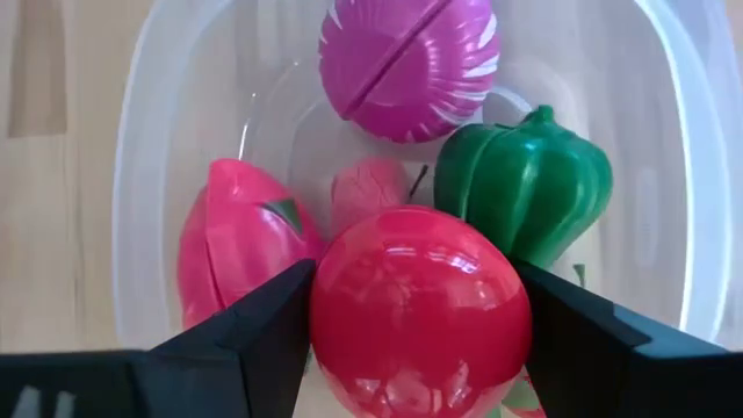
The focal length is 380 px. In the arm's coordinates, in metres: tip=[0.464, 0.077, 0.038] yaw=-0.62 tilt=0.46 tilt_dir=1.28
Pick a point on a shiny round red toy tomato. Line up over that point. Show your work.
Shiny round red toy tomato: pixel (418, 307)
Going straight down, the gripper lands at: (410, 276)
Offset right in the picture ≈ 0.003 m
Offset up in the picture ≈ -0.003 m
Picture right, in the arm's axes = (cos(yaw), sin(yaw)) = (cos(-0.62), sin(-0.62)) = (0.814, -0.581)
Picture up, in the arm's axes = (-sin(yaw), cos(yaw)) = (0.581, 0.814)
Move = offset right × picture right + offset up × picture up = 0.003 × (0.814, -0.581) + (-0.003) × (0.581, 0.814) = (0.001, -0.004) m
New position = tip + move = (0.464, 0.077) + (0.001, -0.004) = (0.465, 0.073) m
Length of the move = √(0.001² + (-0.004)²) = 0.004 m
Lined up to begin with (within 0.02 m)? 0.004 < 0.02, so yes
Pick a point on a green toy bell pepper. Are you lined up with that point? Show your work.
Green toy bell pepper: pixel (528, 187)
Going straight down, the gripper lands at: (410, 276)
Offset right in the picture ≈ 0.030 m
Offset up in the picture ≈ 0.024 m
Picture right, in the arm's axes = (cos(yaw), sin(yaw)) = (cos(-0.62), sin(-0.62)) = (0.814, -0.581)
Picture up, in the arm's axes = (-sin(yaw), cos(yaw)) = (0.581, 0.814)
Move = offset right × picture right + offset up × picture up = 0.030 × (0.814, -0.581) + 0.024 × (0.581, 0.814) = (0.038, 0.002) m
New position = tip + move = (0.464, 0.077) + (0.038, 0.002) = (0.502, 0.079) m
Length of the move = √(0.038² + 0.002²) = 0.038 m
Lined up (within 0.02 m)? 0.038 ≥ 0.02, so no
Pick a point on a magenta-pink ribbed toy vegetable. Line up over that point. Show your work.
Magenta-pink ribbed toy vegetable: pixel (406, 63)
Going straight down, the gripper lands at: (410, 276)
Offset right in the picture ≈ 0.000 m
Offset up in the picture ≈ 0.055 m
Picture right, in the arm's axes = (cos(yaw), sin(yaw)) = (cos(-0.62), sin(-0.62)) = (0.814, -0.581)
Picture up, in the arm's axes = (-sin(yaw), cos(yaw)) = (0.581, 0.814)
Move = offset right × picture right + offset up × picture up = 0.000 × (0.814, -0.581) + 0.055 × (0.581, 0.814) = (0.032, 0.045) m
New position = tip + move = (0.464, 0.077) + (0.032, 0.045) = (0.496, 0.122) m
Length of the move = √(0.032² + 0.045²) = 0.055 m
Lined up to begin with (within 0.02 m)? 0.055 ≥ 0.02, so no
